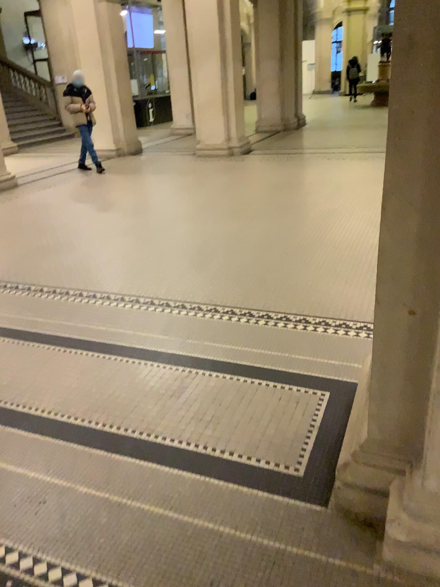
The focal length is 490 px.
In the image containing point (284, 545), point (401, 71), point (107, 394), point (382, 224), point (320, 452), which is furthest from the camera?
point (107, 394)

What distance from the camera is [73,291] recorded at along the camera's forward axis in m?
3.82

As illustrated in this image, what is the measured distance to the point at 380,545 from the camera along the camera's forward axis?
1.60 metres

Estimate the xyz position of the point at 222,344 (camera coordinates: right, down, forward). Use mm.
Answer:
(20, 341, 2928)

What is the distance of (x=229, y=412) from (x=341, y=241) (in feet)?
8.44

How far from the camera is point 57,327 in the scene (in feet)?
10.7

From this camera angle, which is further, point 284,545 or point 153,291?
point 153,291

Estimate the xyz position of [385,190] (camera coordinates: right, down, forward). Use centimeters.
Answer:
(47, -27, 137)

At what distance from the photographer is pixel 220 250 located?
14.7 feet

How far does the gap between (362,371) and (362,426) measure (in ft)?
2.29

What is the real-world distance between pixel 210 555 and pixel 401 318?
994 mm

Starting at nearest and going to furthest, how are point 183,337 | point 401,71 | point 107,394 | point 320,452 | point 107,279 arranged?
point 401,71 < point 320,452 < point 107,394 < point 183,337 < point 107,279

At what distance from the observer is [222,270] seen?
4012mm

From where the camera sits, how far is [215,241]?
471cm

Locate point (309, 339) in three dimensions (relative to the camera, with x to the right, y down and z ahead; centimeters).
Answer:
(54, 31, 289)

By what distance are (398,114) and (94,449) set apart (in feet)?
5.81

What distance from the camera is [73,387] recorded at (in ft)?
8.54

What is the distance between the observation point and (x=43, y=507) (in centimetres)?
187

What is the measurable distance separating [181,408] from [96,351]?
84 cm

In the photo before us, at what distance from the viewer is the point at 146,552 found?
165 cm

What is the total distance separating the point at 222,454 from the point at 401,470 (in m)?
0.74

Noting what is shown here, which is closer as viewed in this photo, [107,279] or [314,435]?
[314,435]

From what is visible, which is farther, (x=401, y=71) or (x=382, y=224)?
(x=382, y=224)
